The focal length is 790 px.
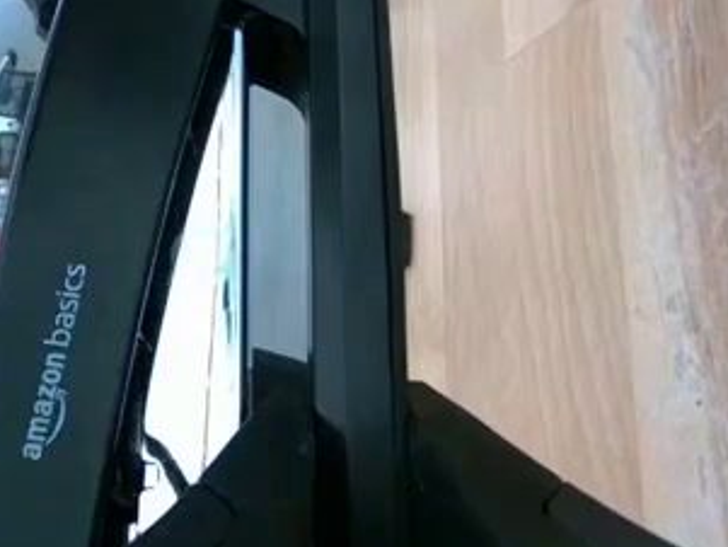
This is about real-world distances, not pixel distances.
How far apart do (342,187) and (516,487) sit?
41 millimetres

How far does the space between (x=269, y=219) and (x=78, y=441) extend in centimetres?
4.0

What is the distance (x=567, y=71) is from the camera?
0.28 metres

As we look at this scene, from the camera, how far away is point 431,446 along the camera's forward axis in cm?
8.5

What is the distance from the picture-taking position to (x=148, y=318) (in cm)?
9.9

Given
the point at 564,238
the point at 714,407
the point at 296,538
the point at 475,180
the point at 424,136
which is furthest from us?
the point at 424,136

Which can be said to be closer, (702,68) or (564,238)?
(702,68)

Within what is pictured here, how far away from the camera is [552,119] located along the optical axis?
0.29m

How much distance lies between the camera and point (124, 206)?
10.2 centimetres

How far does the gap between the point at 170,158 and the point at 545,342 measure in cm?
19.5

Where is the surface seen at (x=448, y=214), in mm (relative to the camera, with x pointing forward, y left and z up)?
(339, -35, 25)

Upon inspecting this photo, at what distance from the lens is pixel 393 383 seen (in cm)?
8.8

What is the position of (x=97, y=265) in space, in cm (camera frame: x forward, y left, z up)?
(10.0, 3.5, 0.1)

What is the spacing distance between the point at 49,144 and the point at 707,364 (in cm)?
17.9

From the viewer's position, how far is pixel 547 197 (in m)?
0.28

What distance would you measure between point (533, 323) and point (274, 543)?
228 millimetres

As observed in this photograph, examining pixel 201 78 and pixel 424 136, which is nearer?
pixel 201 78

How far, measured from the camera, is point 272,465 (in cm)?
7.7

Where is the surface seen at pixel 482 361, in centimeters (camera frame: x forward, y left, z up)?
(30.4, -4.4, -3.4)

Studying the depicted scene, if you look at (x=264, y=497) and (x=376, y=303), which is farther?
(x=376, y=303)

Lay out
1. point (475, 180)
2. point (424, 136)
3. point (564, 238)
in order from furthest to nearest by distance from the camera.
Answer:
point (424, 136)
point (475, 180)
point (564, 238)

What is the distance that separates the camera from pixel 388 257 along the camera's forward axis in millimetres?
94
